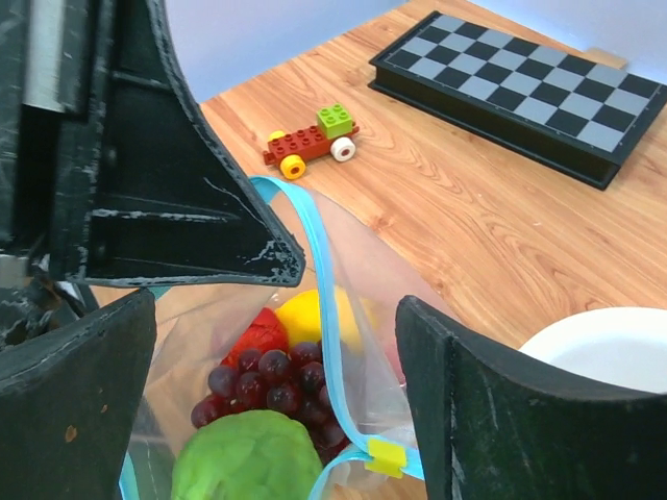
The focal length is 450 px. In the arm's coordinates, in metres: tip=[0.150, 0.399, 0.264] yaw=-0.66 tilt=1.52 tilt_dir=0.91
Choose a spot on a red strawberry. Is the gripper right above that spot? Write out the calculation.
Red strawberry: pixel (265, 338)
Spot straight below the gripper: (310, 429)
Offset right in the image ≈ -0.032 m
Offset up in the image ≈ 0.065 m
Image right, in the arm's axes = (cos(yaw), sin(yaw)) = (cos(-0.66), sin(-0.66)) = (0.790, -0.613)
Image up, in the arm's axes = (-sin(yaw), cos(yaw)) = (0.613, 0.790)
Move = offset right × image right + offset up × image up = -0.032 × (0.790, -0.613) + 0.065 × (0.613, 0.790) = (0.015, 0.071) m
New position = tip + move = (0.150, 0.399) + (0.015, 0.071) = (0.165, 0.470) m
Distance to move = √(0.015² + 0.071²) = 0.073 m
Lined up (within 0.02 m)? 0.073 ≥ 0.02, so no
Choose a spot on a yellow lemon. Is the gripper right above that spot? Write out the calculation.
Yellow lemon: pixel (298, 313)
Spot straight below the gripper: (310, 429)
Offset right in the image ≈ -0.009 m
Offset up in the image ≈ 0.094 m
Image right, in the arm's axes = (cos(yaw), sin(yaw)) = (cos(-0.66), sin(-0.66)) = (0.790, -0.613)
Image up, in the arm's axes = (-sin(yaw), cos(yaw)) = (0.613, 0.790)
Move = offset right × image right + offset up × image up = -0.009 × (0.790, -0.613) + 0.094 × (0.613, 0.790) = (0.051, 0.080) m
New position = tip + move = (0.150, 0.399) + (0.051, 0.080) = (0.201, 0.479) m
Distance to move = √(0.051² + 0.080²) = 0.095 m
Lined up (within 0.02 m)? 0.095 ≥ 0.02, so no
